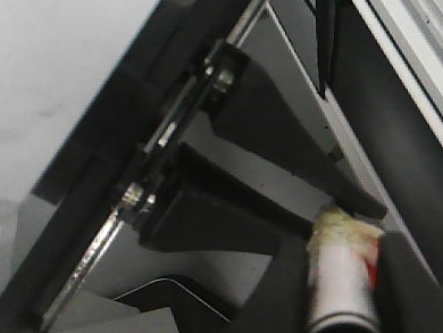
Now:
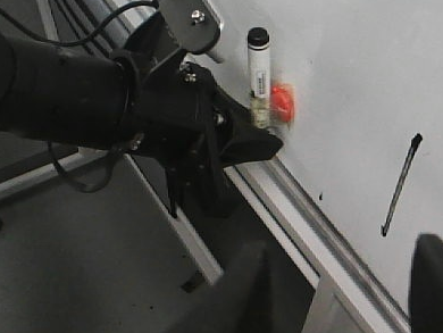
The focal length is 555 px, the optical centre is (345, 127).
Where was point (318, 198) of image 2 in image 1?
out of view
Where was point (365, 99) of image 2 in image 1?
out of view
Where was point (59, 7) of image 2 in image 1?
out of view
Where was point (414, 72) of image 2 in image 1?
out of view
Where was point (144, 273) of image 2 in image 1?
hidden
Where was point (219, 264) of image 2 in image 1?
[370, 160]
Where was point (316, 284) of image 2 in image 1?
out of view
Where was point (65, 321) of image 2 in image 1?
hidden
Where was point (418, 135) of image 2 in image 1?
out of view
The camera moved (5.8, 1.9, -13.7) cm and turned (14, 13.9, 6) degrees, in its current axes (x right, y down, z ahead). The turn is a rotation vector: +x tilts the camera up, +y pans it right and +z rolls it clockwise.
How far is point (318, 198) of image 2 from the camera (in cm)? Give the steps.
In image 1: out of view, so can't triangulate
Depth ≈ 43.7 cm
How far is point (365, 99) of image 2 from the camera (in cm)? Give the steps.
In image 1: out of view, so can't triangulate
Depth ≈ 33.4 cm
